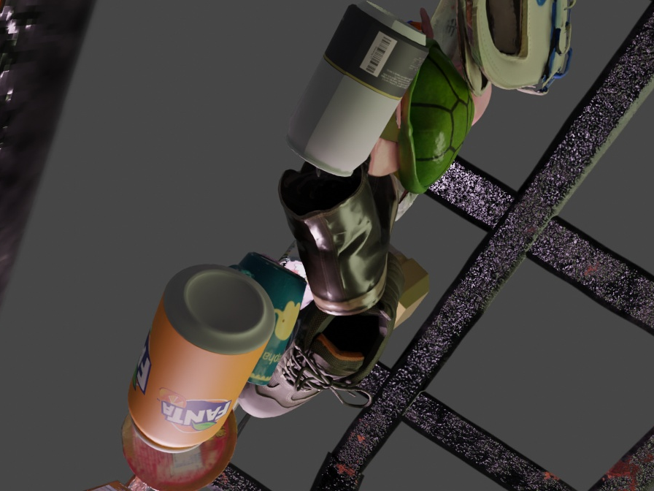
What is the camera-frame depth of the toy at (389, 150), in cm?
63.1
